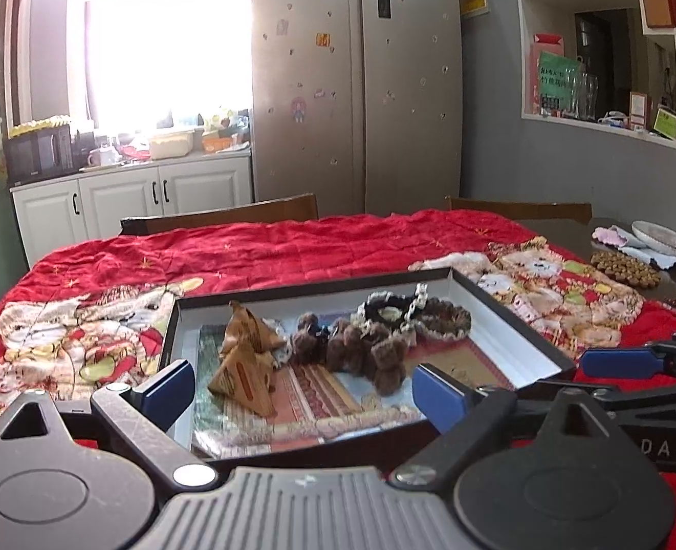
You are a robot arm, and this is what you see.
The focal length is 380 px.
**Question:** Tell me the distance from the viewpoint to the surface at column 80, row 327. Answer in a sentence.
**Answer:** Measured from the camera, the surface at column 80, row 327 is 14.7 inches away.

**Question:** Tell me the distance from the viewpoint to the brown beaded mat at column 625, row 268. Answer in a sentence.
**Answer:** Measured from the camera, the brown beaded mat at column 625, row 268 is 22.0 inches away.

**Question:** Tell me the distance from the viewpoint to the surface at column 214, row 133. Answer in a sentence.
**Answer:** Measured from the camera, the surface at column 214, row 133 is 71.5 inches away.

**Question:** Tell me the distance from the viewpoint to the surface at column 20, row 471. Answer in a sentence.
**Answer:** Measured from the camera, the surface at column 20, row 471 is 1.8 inches away.

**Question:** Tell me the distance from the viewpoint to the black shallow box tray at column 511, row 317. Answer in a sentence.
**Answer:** Measured from the camera, the black shallow box tray at column 511, row 317 is 13.6 inches away.

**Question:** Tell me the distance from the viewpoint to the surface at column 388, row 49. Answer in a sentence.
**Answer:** Measured from the camera, the surface at column 388, row 49 is 53.6 inches away.

